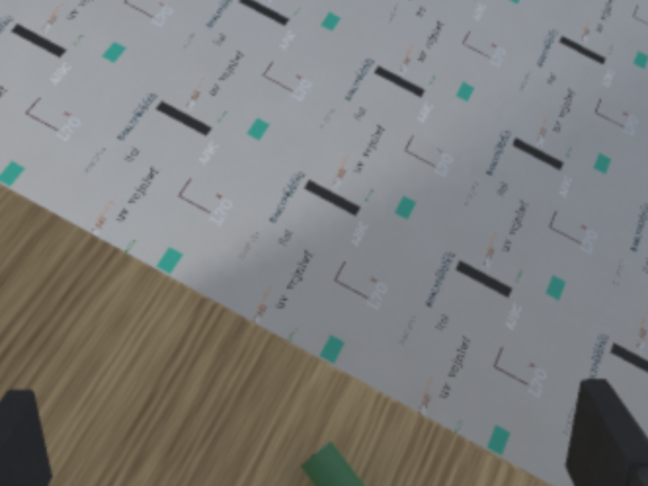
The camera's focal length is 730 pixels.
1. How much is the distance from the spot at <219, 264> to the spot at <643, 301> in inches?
24.7 inches
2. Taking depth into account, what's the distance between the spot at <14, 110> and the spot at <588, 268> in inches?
34.2 inches
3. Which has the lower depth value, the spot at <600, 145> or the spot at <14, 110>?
The spot at <14, 110>
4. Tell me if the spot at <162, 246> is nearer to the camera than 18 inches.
No
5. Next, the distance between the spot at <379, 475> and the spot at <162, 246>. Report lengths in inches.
30.1 inches
